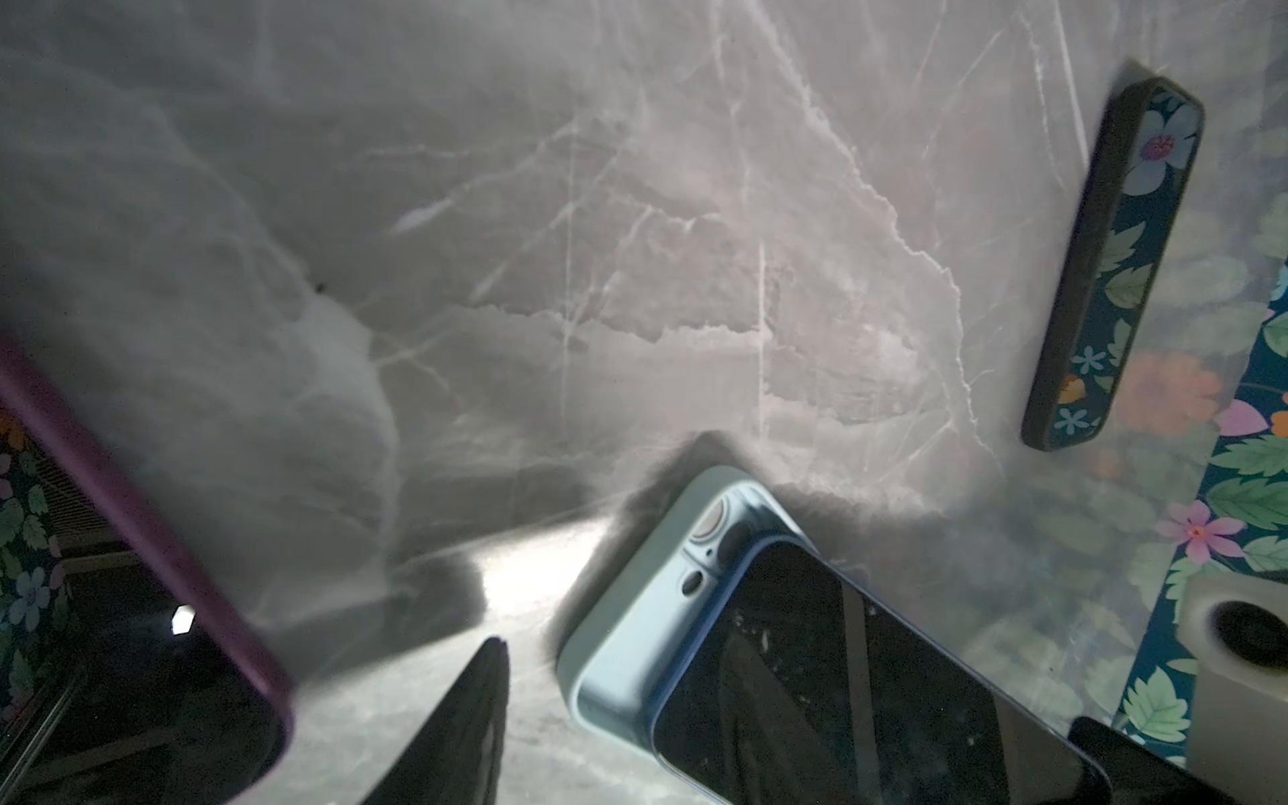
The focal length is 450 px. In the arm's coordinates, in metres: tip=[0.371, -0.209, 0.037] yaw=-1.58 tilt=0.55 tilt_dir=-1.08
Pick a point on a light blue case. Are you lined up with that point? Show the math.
Light blue case: pixel (619, 649)
Spot straight below the gripper: (569, 602)
Offset right in the picture ≈ 0.012 m
Offset up in the picture ≈ -0.015 m
Picture right, in the arm's axes = (cos(yaw), sin(yaw)) = (cos(-1.58), sin(-1.58)) = (-0.009, -1.000)
Picture up, in the arm's axes = (-sin(yaw), cos(yaw)) = (1.000, -0.009)
Move = offset right × picture right + offset up × picture up = 0.012 × (-0.009, -1.000) + (-0.015) × (1.000, -0.009) = (-0.015, -0.012) m
Target = tip + move = (0.371, -0.209) + (-0.015, -0.012) = (0.356, -0.221) m
Distance to move = √((-0.015)² + (-0.012)²) = 0.019 m
Lined up (within 0.02 m)? 0.019 < 0.02, so yes
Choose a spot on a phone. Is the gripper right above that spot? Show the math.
Phone: pixel (771, 689)
Spot straight below the gripper: (569, 602)
Offset right in the picture ≈ 0.016 m
Offset up in the picture ≈ 0.009 m (measured parallel to the ground, though from here the point appears below the landing spot)
Picture right, in the arm's axes = (cos(yaw), sin(yaw)) = (cos(-1.58), sin(-1.58)) = (-0.009, -1.000)
Picture up, in the arm's axes = (-sin(yaw), cos(yaw)) = (1.000, -0.009)
Move = offset right × picture right + offset up × picture up = 0.016 × (-0.009, -1.000) + 0.009 × (1.000, -0.009) = (0.009, -0.016) m
Target = tip + move = (0.371, -0.209) + (0.009, -0.016) = (0.380, -0.225) m
Distance to move = √(0.009² + (-0.016)²) = 0.018 m
Lined up (within 0.02 m)? 0.018 < 0.02, so yes
